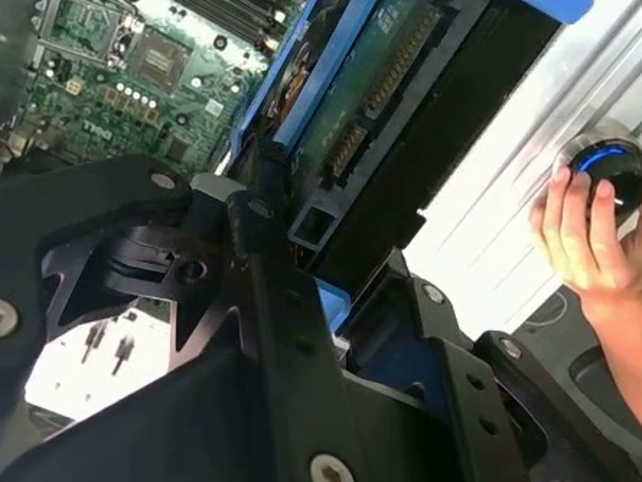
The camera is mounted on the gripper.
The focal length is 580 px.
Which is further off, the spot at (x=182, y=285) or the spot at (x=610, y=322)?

the spot at (x=610, y=322)

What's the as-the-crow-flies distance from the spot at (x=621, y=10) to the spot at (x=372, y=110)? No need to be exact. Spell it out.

seventeen inches

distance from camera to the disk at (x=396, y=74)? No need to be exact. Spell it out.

four inches

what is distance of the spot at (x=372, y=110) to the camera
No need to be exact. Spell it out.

four inches

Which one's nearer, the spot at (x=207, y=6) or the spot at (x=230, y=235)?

the spot at (x=230, y=235)

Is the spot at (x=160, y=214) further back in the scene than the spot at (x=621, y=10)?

no

